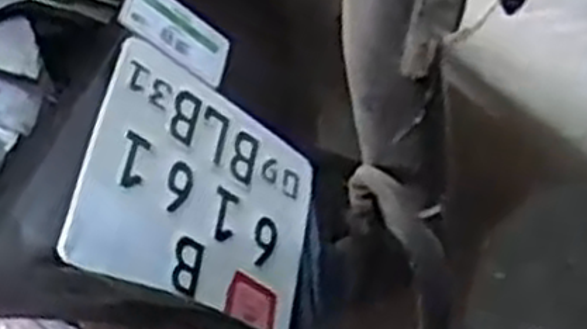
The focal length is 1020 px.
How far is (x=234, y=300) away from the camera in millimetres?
632

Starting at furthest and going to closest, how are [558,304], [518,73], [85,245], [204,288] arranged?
[558,304]
[518,73]
[204,288]
[85,245]

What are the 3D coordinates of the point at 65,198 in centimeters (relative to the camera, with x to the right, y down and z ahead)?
(-13.1, 2.0, 57.7)

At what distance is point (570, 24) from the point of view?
743 mm

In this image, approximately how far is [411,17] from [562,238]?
1.470 feet

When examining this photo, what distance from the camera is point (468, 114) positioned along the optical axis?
2.772ft

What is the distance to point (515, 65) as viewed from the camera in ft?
2.605

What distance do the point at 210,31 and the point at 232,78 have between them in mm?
139

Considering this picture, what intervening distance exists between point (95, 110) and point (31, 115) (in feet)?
0.221

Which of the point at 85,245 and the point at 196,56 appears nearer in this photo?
the point at 85,245

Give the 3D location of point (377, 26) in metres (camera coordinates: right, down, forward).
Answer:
(0.042, -0.070, 0.517)

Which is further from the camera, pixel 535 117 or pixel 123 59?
pixel 535 117

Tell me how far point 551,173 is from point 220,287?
349mm

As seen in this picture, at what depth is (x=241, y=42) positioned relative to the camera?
0.799 m

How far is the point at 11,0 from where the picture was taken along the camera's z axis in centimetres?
67.6

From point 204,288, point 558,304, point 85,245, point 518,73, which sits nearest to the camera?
point 85,245

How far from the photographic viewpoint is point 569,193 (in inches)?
33.88

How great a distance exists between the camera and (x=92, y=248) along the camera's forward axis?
56.4cm

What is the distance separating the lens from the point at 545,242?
2.953ft

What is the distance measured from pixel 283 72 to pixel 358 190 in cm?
21.9

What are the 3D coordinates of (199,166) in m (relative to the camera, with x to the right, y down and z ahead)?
(-0.060, 0.001, 0.643)

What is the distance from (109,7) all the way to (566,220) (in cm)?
42.6
